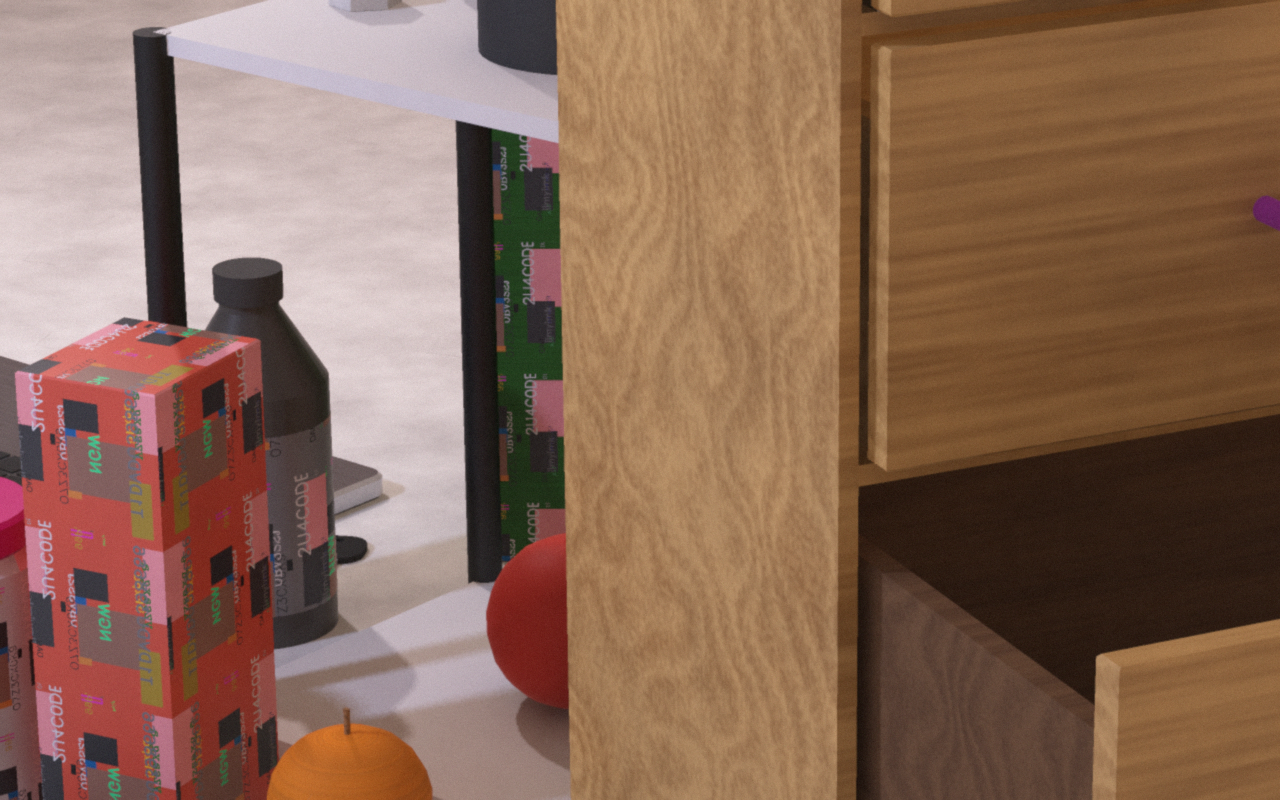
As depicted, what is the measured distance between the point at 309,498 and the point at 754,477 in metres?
0.55

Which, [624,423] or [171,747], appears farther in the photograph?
[171,747]

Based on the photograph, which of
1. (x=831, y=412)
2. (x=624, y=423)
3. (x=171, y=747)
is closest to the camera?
(x=831, y=412)

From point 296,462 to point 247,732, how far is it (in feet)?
0.62

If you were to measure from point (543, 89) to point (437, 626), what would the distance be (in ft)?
1.12

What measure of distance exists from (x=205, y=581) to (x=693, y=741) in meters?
0.29

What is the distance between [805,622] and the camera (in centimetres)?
122.9

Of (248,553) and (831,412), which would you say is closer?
(831,412)

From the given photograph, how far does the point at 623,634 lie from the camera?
1.36 meters

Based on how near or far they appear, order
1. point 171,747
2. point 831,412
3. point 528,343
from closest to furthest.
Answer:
point 831,412
point 171,747
point 528,343

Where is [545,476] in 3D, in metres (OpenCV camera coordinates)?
(-0.043, 0.035, 1.854)

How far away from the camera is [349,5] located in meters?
1.63

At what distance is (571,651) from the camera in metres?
1.41

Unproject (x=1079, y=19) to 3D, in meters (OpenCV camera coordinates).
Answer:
(0.126, -0.109, 1.174)

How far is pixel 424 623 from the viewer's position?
1.78 meters

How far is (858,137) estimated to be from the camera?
116.0 cm

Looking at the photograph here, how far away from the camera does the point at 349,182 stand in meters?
2.44

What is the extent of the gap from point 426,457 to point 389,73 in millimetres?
482

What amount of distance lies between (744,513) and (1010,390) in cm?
10.6

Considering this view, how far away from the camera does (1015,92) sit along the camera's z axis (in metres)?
1.16

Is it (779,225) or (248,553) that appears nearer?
(779,225)

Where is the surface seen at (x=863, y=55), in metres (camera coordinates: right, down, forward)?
(0.075, -0.116, 1.381)

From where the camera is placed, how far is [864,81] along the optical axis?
1.38 metres
